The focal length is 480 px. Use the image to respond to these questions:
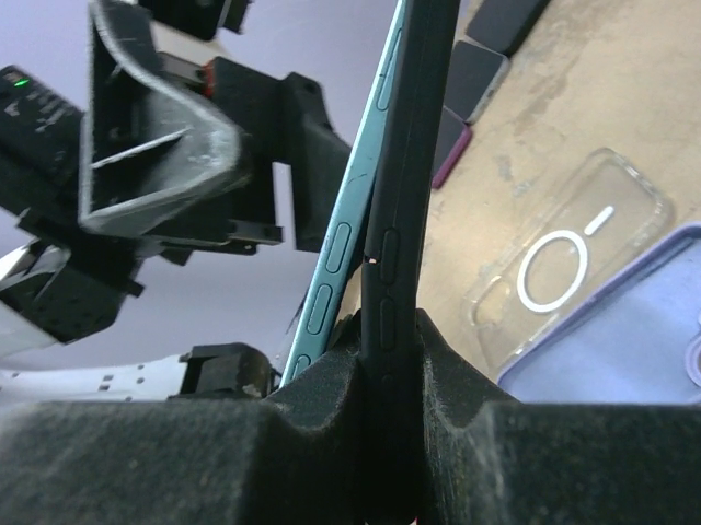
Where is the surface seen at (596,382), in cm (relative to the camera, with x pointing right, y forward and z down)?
(12.3, 22.5, 6.0)

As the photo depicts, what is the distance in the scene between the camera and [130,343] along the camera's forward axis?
72.2 centimetres

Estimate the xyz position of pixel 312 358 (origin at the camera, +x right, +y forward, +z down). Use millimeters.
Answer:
(-8, 110, 22)

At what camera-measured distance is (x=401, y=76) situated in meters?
0.095

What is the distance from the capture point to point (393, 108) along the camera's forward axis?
0.095 meters

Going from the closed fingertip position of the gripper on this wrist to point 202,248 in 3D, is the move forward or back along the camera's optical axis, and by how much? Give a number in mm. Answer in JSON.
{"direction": "forward", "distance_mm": 87}

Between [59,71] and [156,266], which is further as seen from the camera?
[156,266]

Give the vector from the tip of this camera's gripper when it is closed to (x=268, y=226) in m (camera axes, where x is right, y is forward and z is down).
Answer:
(-0.055, 0.106, -0.036)

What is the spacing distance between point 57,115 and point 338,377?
25.0 cm

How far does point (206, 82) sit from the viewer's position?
9.71 inches

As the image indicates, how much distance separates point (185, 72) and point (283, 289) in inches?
20.45

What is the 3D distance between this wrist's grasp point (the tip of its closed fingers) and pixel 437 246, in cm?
29.7

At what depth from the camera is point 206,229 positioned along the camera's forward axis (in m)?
0.222

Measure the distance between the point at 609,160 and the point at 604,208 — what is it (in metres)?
0.033

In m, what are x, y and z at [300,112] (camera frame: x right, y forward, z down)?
(-0.025, 0.249, -0.077)

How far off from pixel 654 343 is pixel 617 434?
0.696 feet

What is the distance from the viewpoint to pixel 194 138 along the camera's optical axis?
16.5 centimetres

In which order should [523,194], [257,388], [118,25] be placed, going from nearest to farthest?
1. [118,25]
2. [523,194]
3. [257,388]

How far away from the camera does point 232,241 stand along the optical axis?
0.244 m

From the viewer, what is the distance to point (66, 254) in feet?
0.994

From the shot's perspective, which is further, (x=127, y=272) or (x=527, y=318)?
(x=127, y=272)

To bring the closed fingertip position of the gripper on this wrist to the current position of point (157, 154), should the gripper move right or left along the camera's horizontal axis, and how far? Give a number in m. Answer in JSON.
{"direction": "left", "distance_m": 0.083}

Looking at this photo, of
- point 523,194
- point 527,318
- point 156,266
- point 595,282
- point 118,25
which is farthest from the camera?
point 156,266

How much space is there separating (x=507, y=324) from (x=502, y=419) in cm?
29.1

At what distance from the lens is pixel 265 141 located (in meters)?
0.252

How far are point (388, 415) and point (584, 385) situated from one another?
0.603ft
